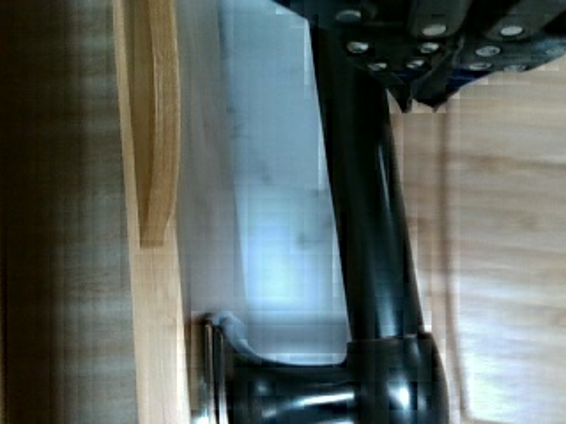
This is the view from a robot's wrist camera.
In this image, the depth of the surface at (561, 338) is roughly 8 inches.
The surface at (407, 193) is at a depth of 9 inches.
As the crow flies, the surface at (407, 193) to the surface at (478, 311) is 2 inches.
The straight-line distance between the surface at (416, 207) and the surface at (430, 320) is 2 inches.
Measured from the camera, the surface at (430, 320) is 8 inches away.
The distance of the surface at (457, 267) from the surface at (561, 338) is about 2 inches.
